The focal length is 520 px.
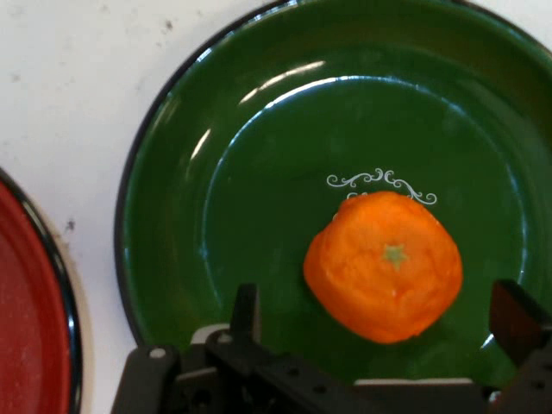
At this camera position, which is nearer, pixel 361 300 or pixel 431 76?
pixel 361 300

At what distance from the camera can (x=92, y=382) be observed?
0.246m

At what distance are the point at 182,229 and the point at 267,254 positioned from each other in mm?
43

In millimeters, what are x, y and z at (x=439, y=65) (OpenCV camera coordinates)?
(82, -71, 265)

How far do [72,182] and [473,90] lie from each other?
0.674 ft

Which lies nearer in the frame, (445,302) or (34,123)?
(445,302)

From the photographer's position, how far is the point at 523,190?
0.839ft

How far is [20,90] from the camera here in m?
0.272

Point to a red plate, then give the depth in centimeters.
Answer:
(30, 329), 24.1 centimeters

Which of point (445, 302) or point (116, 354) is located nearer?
point (445, 302)

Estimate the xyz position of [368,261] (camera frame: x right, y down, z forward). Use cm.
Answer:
(3.6, 2.2, 20.5)

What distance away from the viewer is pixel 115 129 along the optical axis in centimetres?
26.7

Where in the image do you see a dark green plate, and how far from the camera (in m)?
(259, 128), 0.264 m

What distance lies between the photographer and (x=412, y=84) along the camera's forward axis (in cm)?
26.7

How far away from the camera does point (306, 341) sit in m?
0.245

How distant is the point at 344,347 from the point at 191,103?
137mm

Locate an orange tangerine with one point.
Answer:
(384, 262)

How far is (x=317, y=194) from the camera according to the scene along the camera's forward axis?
25.8cm

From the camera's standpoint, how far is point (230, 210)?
0.256 metres

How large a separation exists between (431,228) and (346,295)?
0.043 m
